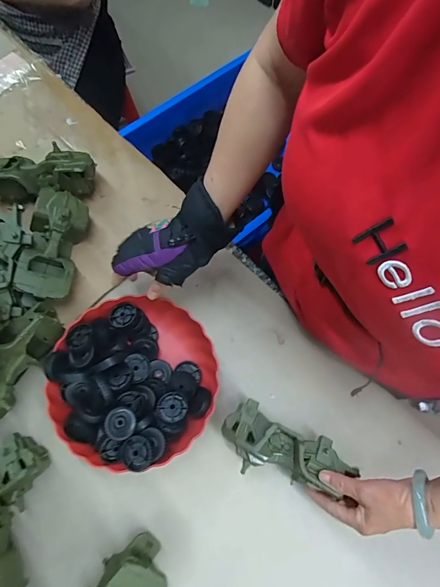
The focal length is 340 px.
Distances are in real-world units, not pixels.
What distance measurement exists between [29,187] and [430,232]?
58.9 cm

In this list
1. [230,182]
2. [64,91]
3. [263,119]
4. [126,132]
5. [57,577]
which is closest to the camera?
[263,119]

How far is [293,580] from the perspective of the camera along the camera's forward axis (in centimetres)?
53.9

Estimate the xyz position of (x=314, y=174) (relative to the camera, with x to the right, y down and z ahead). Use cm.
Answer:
(6.1, -7.7, 21.7)

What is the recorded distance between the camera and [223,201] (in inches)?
16.24

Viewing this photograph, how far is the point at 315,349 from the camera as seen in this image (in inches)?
22.47

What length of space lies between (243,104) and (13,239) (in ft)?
1.255

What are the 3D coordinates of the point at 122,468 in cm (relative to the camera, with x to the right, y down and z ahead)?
(-13.3, 23.8, 46.2)

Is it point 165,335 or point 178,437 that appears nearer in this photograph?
point 178,437

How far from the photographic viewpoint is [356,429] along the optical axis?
53.9 cm

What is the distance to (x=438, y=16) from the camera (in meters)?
0.135

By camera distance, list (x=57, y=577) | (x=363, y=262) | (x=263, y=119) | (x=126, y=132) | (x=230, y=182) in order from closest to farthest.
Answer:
(x=363, y=262)
(x=263, y=119)
(x=230, y=182)
(x=57, y=577)
(x=126, y=132)

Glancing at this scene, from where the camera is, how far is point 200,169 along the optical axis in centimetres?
91.2

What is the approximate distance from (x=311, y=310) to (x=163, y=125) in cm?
68.0

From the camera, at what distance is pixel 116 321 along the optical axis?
0.521m

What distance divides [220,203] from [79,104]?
479mm

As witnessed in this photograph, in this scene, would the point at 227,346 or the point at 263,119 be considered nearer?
the point at 263,119

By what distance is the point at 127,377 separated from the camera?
48.2 cm

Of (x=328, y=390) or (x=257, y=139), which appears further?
(x=328, y=390)

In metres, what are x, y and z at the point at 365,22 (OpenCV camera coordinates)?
(0.069, -0.129, 0.159)

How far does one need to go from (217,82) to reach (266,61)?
0.629m

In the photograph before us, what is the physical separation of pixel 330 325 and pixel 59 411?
1.292 ft

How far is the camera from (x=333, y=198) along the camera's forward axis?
0.692ft
